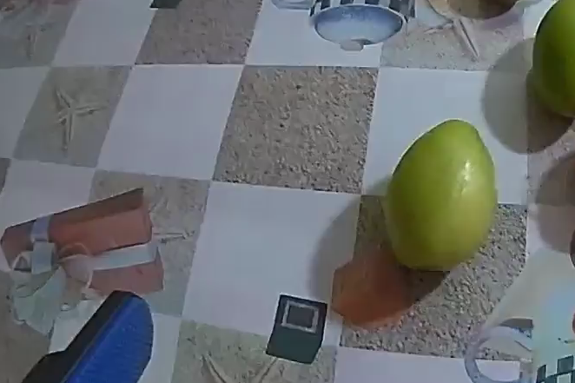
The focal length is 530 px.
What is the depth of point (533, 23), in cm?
24.5
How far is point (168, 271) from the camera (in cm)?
21.2
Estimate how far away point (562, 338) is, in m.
0.178
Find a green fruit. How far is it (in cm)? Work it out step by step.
Location: (439, 203)
Edge pixels: (439, 124), (439, 269)
Size in pixels = 269 − 124 = 145 px
Actual size ≈ 5.2 cm
Distance from the camera = focal length × actual size / size in pixels = 530 × 5.2 / 145 = 19.0 cm
